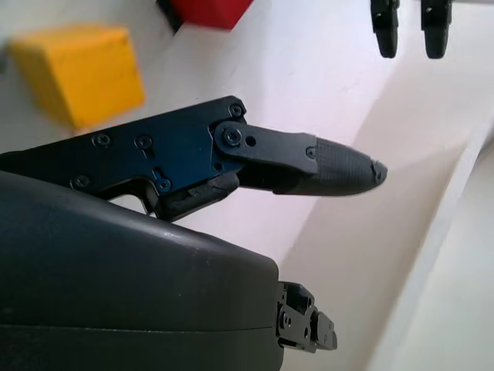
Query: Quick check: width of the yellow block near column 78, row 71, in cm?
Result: 6.5 cm
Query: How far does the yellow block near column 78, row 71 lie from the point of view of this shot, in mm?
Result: 161 mm
